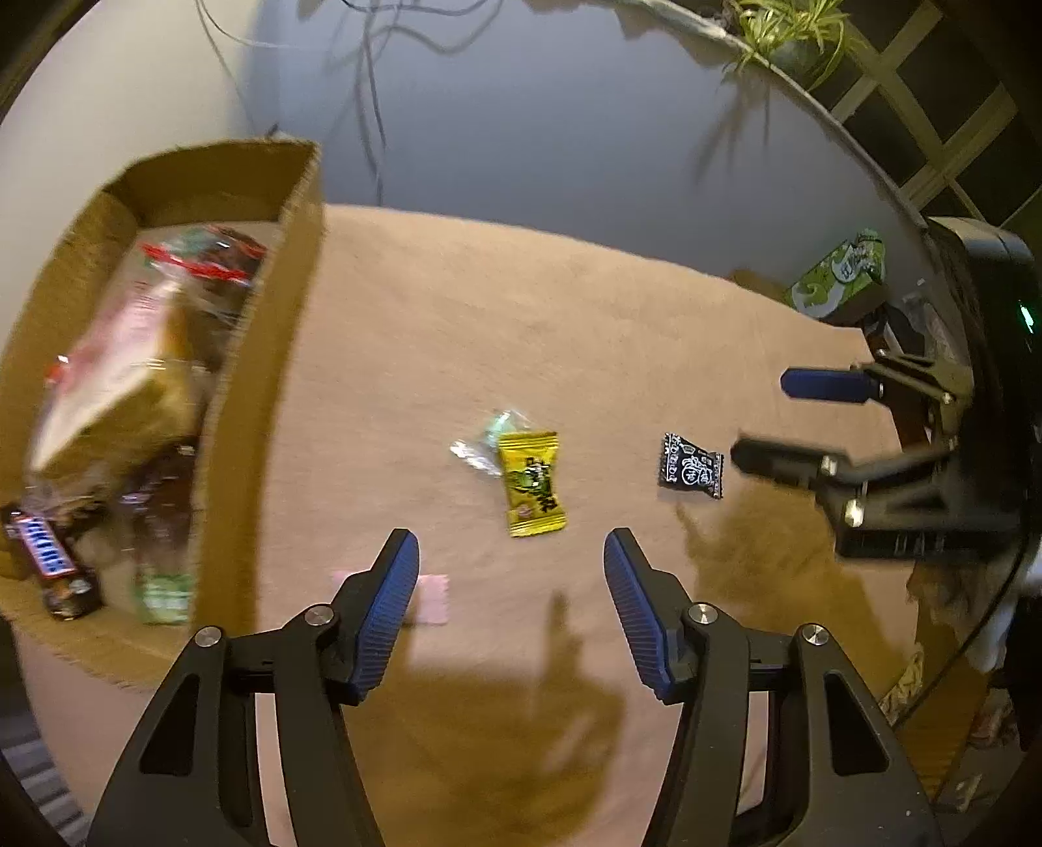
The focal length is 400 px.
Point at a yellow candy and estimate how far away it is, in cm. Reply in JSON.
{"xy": [531, 483], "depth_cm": 18.0}
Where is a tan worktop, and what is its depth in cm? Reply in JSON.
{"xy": [456, 313], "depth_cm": 20.9}
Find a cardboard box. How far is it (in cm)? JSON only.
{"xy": [287, 313], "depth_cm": 16.4}
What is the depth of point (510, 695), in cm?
15.4
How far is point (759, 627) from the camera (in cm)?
20.2
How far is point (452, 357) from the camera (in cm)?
20.0
